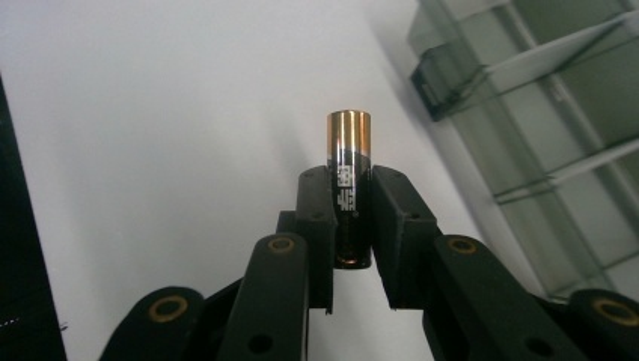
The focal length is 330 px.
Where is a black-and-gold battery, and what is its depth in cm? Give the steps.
Position in the image: (348, 122)
Endpoints: (348, 110), (348, 268)
Size in the image = 268 - 110 = 158 px
Real size: about 4.3 cm
Depth = focal length * real size / size in the image = 330 * 4.3 / 158 = 9.0 cm
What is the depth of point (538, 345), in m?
0.045
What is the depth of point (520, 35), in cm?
17.5
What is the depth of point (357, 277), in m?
0.150
